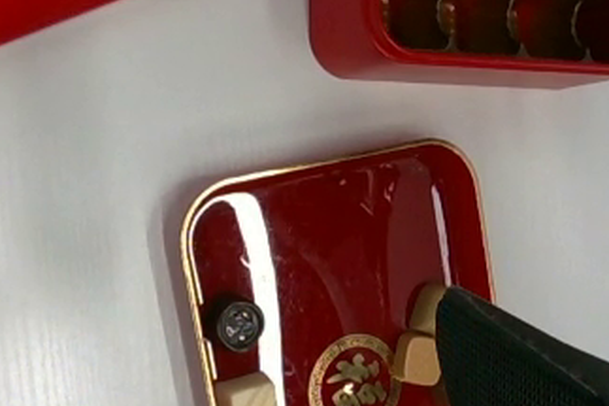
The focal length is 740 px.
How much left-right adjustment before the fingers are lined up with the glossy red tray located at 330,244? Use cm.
right by 5.8
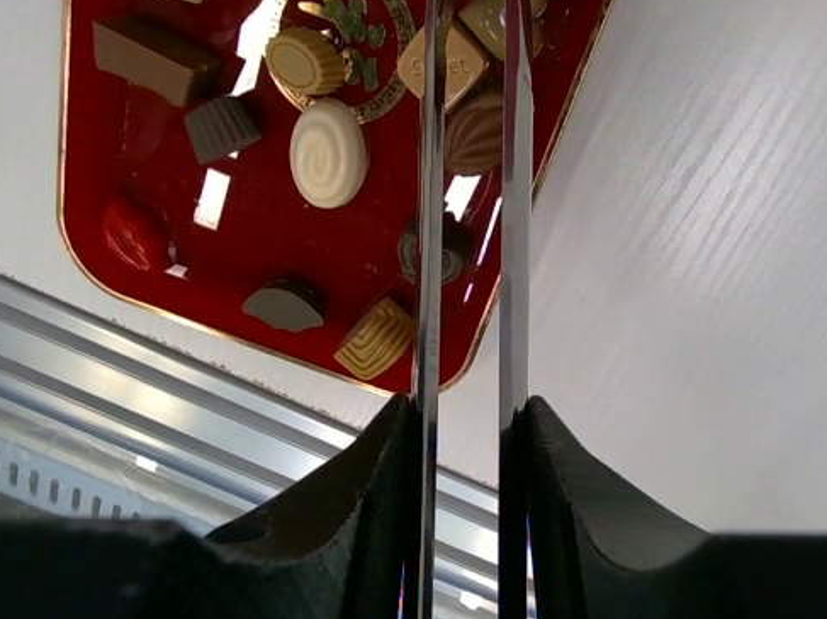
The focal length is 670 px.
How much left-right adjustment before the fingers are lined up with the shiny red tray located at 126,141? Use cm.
left by 13.3
